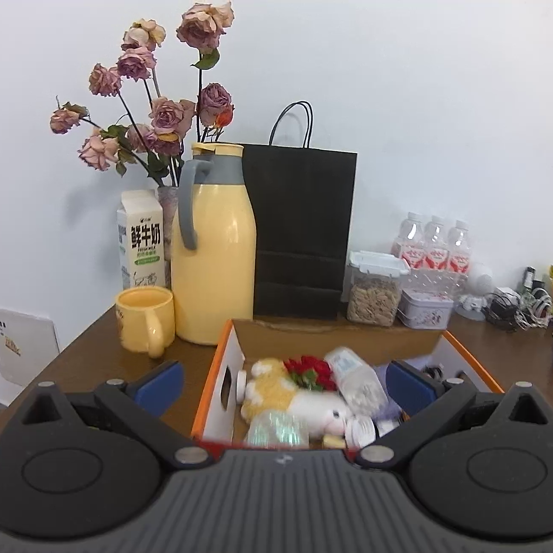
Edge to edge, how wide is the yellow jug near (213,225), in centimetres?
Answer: roughly 13.3 centimetres
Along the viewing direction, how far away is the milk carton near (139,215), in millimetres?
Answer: roughly 519 millimetres
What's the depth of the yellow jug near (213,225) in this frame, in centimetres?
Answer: roughly 44.7 centimetres
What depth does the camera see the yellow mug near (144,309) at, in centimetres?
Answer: roughly 43.1 centimetres
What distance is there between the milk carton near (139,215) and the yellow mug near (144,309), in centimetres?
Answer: roughly 19.2 centimetres
